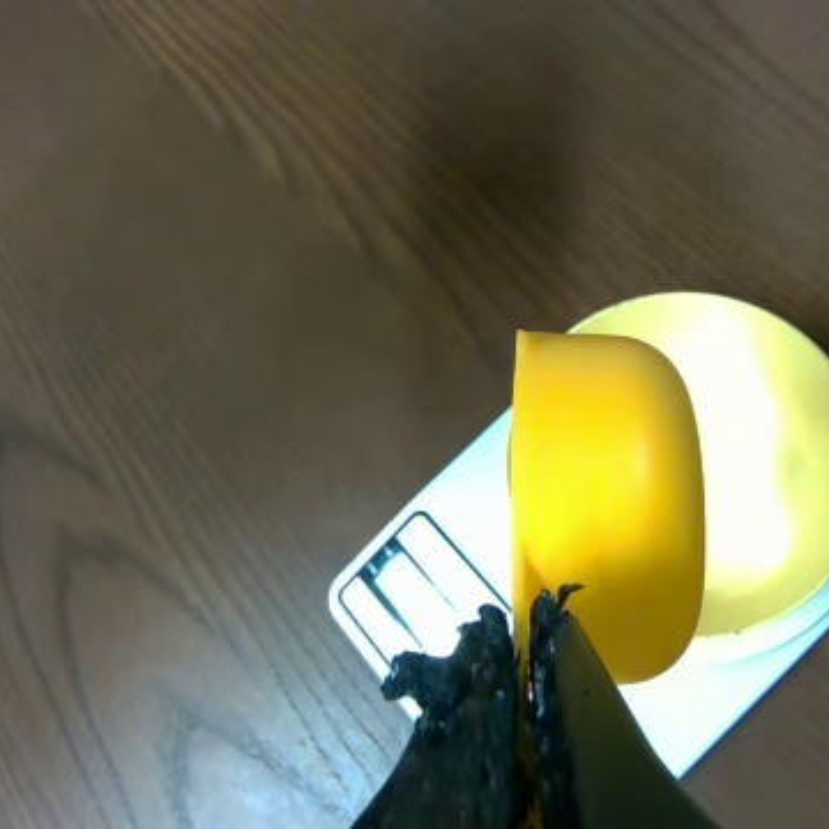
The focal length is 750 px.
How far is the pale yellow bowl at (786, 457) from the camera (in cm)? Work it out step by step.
Actual size ≈ 11.0 cm
Edge pixels: (684, 292), (807, 598)
Size in the image = √((807 - 684)² + (598 - 292)²) = 330 px
Depth = focal length × actual size / size in the image = 750 × 11.0 / 330 = 25.0 cm
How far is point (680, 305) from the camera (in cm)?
26.7
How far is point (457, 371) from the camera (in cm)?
36.8
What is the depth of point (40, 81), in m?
0.497
